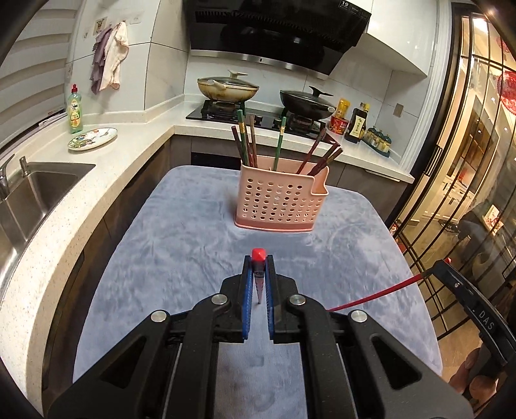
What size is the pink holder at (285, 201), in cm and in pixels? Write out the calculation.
Physical size ≈ 15.7 cm
Opposite edges: (277, 231), (287, 159)
Apparent size = √((287 − 277)² + (231 − 159)²) = 73 px
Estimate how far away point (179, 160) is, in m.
0.812
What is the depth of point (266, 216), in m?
0.411
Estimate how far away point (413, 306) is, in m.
0.307
